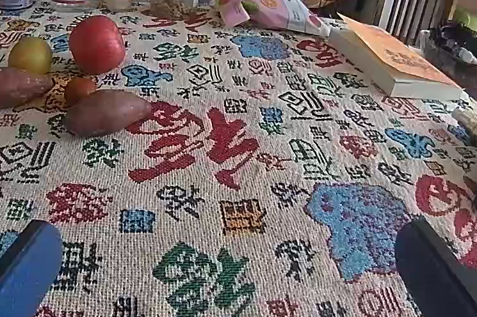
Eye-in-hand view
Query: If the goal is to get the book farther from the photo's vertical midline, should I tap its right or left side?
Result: left
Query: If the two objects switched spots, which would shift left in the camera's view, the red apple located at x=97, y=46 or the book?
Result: the book
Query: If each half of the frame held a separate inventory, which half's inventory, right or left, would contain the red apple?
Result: left
